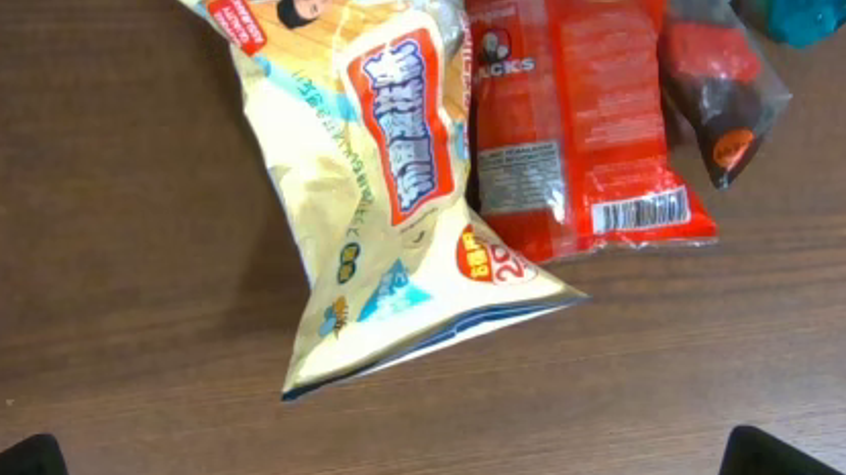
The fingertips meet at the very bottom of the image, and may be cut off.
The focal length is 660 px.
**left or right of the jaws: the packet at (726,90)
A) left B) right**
B

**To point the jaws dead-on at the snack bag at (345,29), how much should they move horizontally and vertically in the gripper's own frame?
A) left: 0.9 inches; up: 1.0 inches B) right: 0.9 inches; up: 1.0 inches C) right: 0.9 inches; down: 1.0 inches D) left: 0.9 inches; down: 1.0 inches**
A

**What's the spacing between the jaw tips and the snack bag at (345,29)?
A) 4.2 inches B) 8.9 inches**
B

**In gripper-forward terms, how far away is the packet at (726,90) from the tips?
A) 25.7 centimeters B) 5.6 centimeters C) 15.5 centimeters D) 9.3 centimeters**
A

